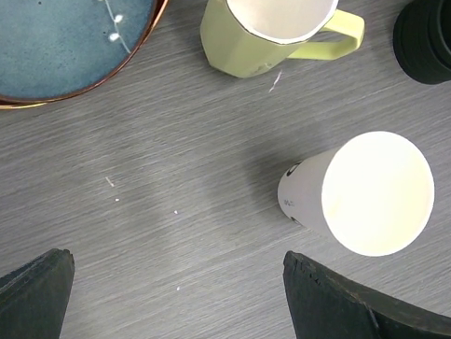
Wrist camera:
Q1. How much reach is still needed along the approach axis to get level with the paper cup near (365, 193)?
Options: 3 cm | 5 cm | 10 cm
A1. 10 cm

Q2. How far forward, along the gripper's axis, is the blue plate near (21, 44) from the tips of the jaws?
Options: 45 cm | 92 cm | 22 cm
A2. 22 cm

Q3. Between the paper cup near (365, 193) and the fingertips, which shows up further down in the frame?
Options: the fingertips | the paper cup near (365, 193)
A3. the fingertips

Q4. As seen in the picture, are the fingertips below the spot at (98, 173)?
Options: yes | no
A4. yes

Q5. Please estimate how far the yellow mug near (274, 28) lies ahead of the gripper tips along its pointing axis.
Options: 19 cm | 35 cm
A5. 19 cm

